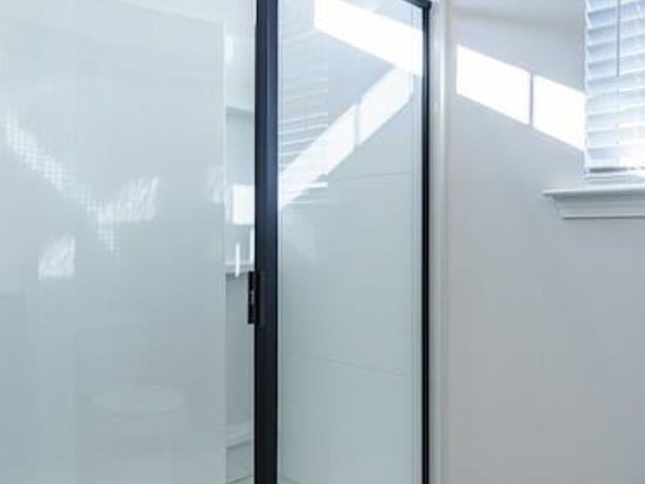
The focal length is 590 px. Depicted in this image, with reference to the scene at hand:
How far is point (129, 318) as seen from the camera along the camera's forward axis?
4.45ft

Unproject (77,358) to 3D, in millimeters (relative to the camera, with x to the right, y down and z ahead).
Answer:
(-526, 250, 1302)

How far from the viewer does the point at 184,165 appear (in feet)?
4.59

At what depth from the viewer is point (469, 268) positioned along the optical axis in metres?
1.77

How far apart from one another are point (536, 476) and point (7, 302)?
1.40 m

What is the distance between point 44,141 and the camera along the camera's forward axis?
120 cm

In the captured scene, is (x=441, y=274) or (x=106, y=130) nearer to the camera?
(x=106, y=130)

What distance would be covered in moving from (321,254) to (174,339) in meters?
0.44

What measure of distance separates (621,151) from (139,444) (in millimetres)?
1384

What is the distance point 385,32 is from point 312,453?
1.23m

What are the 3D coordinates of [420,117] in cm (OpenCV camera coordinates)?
(31, -40, 185)

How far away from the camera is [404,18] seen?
180cm

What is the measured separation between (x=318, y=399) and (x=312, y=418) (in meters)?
0.05

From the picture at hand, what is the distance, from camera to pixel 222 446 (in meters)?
1.47

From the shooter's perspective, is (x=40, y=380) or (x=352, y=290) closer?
(x=40, y=380)

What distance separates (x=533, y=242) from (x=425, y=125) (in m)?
0.51

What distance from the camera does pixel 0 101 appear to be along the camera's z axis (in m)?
1.15

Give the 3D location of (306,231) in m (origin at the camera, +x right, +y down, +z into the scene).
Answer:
(-0.04, -0.03, 1.56)

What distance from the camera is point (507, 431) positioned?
168cm

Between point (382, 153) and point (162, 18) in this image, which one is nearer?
point (162, 18)

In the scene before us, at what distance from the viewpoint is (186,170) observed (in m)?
1.40
